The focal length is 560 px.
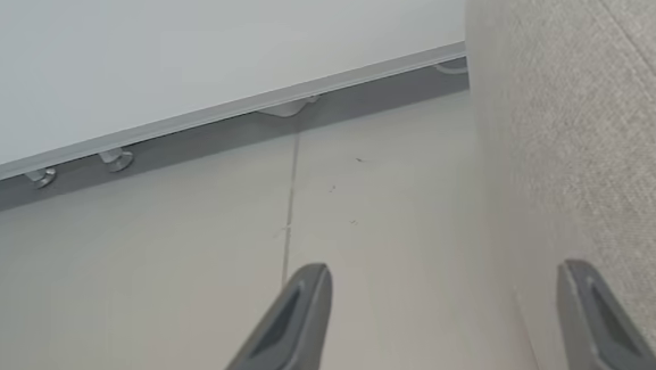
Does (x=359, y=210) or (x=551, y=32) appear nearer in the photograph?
(x=551, y=32)

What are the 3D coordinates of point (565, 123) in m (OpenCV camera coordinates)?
(0.081, -0.022, 0.183)

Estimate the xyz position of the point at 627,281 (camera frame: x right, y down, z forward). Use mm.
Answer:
(80, 26, 137)

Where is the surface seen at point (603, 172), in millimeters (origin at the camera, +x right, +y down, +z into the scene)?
(82, -4, 156)

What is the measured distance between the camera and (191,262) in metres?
0.670

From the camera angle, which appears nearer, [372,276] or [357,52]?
[372,276]

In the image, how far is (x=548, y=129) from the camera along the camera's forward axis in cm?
19.6

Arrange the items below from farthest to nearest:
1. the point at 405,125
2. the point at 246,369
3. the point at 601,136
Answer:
the point at 405,125
the point at 601,136
the point at 246,369

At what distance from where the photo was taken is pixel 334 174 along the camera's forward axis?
702 millimetres

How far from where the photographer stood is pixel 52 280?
72.8 centimetres

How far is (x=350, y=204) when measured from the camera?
653mm

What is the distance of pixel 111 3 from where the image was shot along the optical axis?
2.123 feet

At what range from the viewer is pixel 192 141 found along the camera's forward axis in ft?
2.807

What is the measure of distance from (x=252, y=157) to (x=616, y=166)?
0.656 meters

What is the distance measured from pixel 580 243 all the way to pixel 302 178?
56.1 centimetres

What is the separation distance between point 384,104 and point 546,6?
563 mm

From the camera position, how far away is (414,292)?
53.4 centimetres

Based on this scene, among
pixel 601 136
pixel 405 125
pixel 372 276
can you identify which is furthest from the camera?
pixel 405 125

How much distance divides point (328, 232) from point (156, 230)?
0.754 ft

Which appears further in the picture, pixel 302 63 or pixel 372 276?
pixel 302 63

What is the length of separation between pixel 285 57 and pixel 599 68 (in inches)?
21.51

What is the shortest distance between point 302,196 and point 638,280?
22.41 inches

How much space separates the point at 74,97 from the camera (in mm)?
724
